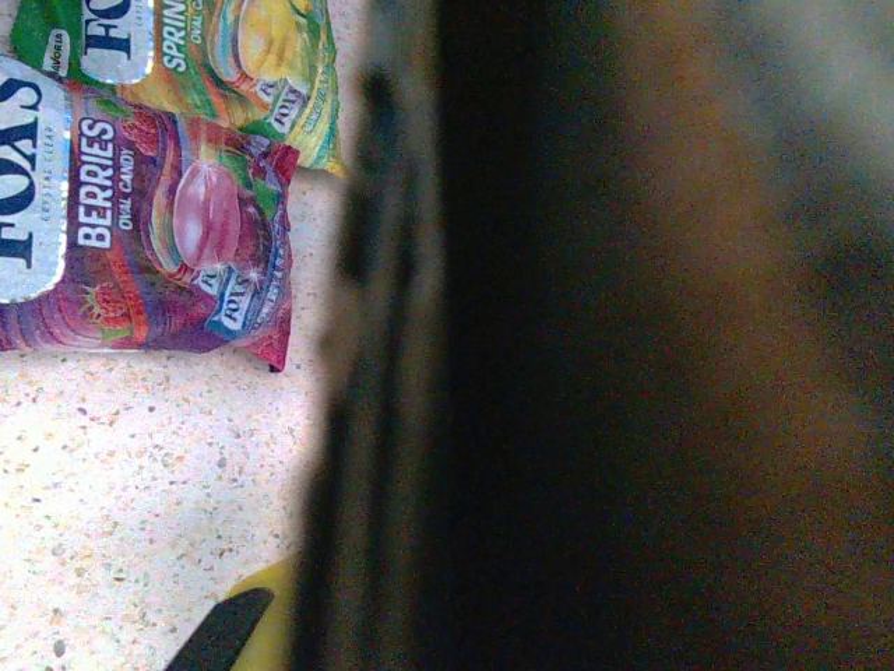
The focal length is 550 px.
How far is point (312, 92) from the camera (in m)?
0.310
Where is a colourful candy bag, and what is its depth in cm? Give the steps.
Position in the image: (144, 217)
Edge pixels: (134, 349), (150, 109)
Apparent span = √((150 - 134)² + (349 - 109)²) = 241 px
Actual span ≈ 10.5 cm
Depth = focal length × actual span / apparent span = 550 × 10.5 / 241 = 24.0 cm
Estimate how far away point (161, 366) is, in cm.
24.5
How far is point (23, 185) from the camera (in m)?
0.195
